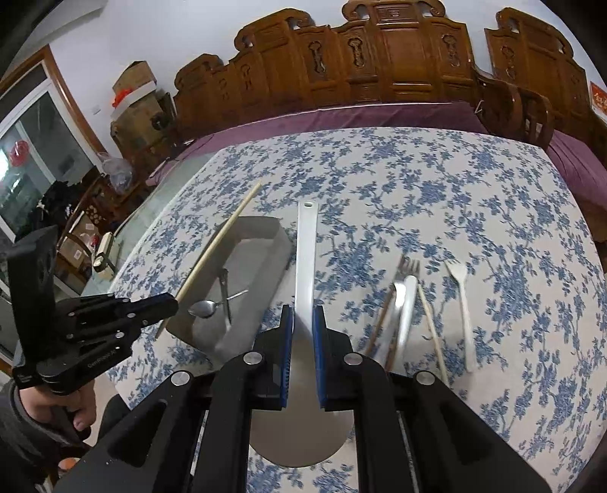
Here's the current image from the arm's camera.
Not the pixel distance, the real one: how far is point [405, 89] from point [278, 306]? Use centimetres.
116.8
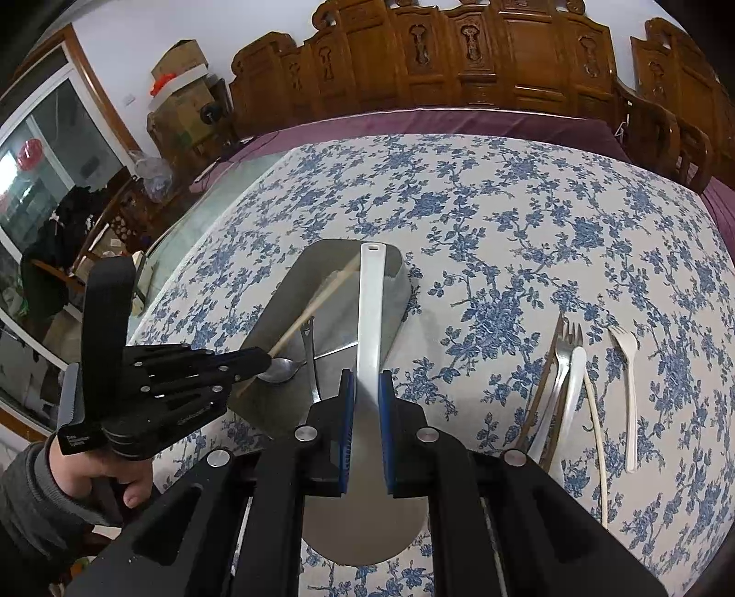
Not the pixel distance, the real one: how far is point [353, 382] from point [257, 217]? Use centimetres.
50.5
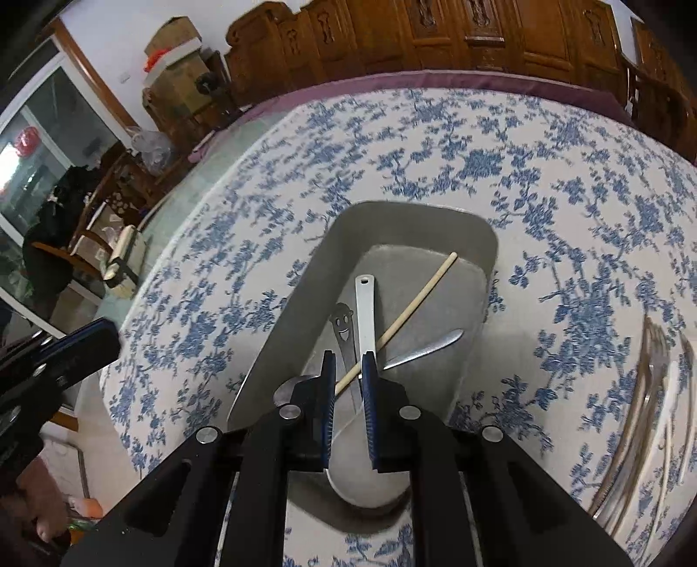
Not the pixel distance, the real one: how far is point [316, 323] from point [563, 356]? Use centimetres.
19.4
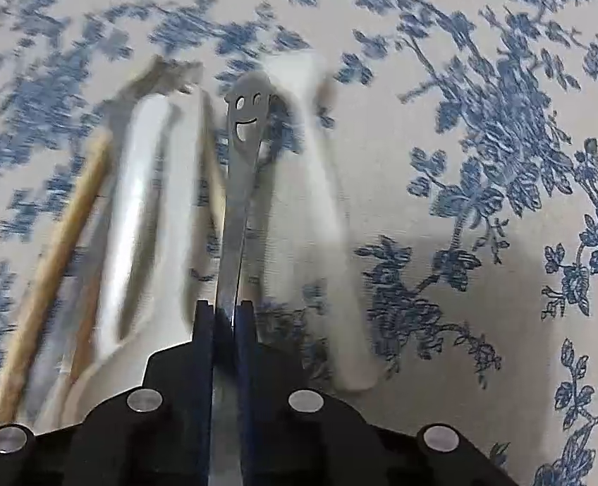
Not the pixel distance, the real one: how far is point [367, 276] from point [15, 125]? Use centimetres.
19.3
